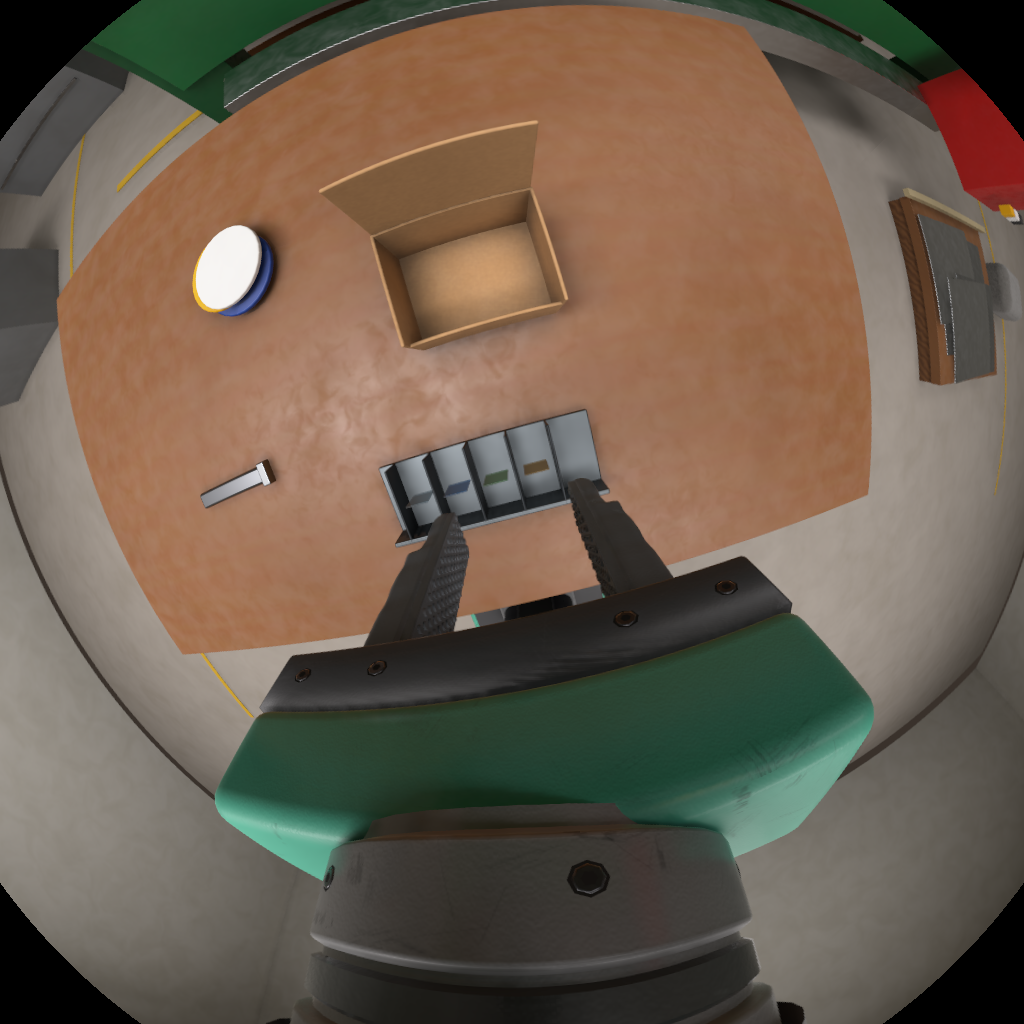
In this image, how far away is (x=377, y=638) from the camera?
0.099 m

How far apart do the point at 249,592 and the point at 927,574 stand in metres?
3.760

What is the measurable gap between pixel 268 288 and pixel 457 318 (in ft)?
0.928

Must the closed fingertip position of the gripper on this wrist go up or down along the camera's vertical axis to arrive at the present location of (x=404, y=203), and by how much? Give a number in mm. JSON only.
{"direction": "up", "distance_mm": 276}

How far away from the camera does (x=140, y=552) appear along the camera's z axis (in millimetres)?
544

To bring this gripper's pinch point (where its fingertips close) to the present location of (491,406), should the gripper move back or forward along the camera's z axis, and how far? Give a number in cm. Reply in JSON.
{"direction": "forward", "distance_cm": 27.5}

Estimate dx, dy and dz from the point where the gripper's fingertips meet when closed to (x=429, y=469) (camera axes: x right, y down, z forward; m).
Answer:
(-0.102, -0.054, 0.264)

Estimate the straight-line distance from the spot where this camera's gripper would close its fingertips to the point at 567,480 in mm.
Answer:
314

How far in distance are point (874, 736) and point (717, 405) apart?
5398 millimetres

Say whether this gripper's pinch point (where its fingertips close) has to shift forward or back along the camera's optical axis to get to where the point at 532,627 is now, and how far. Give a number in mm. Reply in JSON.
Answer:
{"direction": "back", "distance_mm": 114}

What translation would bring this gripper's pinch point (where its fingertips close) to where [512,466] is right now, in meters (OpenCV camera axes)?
(-0.002, -0.056, 0.253)

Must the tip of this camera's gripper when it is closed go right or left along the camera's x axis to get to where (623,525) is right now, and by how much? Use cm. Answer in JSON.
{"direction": "right", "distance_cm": 3.4}

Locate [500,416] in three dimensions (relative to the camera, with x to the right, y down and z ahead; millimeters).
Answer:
(-14, -119, 465)

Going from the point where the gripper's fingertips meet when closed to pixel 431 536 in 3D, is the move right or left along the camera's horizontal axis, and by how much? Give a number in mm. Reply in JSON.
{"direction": "left", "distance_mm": 37}

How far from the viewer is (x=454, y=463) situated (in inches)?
18.87

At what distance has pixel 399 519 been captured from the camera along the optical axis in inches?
19.99

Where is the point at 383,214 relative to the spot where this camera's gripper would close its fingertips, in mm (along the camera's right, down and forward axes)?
(-119, -272, 72)

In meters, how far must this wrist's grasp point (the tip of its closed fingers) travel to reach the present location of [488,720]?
0.137

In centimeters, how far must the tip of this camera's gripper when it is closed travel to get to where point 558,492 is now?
30.3

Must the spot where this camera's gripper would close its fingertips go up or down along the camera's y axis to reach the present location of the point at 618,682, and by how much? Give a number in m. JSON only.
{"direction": "down", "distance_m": 0.022}
